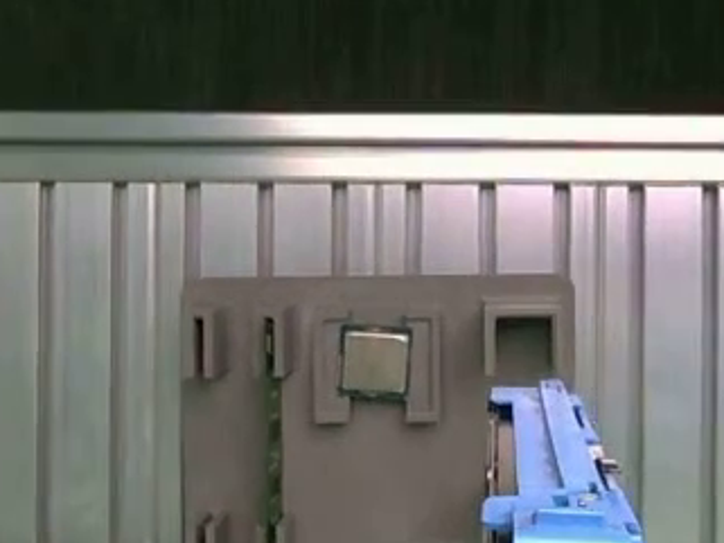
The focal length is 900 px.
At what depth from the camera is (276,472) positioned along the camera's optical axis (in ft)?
1.588

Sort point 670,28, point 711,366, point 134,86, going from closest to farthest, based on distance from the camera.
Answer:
point 711,366
point 670,28
point 134,86

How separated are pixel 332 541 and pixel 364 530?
0.058ft

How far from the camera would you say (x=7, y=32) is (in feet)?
4.489

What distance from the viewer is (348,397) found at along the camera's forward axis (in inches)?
18.59

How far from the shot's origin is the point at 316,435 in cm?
48.2

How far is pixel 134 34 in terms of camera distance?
1.339 meters

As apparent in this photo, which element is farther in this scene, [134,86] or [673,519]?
[134,86]

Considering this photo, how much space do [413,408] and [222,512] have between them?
11.6 cm

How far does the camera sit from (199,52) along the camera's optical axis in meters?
1.326

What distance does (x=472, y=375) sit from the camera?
1.536ft

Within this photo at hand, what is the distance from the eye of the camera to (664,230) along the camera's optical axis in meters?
0.459

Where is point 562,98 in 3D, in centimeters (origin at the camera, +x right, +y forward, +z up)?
(28.9, 125.1, 25.1)

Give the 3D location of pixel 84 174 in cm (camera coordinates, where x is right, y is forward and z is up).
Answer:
(-14.7, 50.4, 5.3)

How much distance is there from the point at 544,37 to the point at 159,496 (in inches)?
37.29

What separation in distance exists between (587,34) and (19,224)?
942mm

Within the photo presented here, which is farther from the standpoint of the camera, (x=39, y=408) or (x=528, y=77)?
(x=528, y=77)
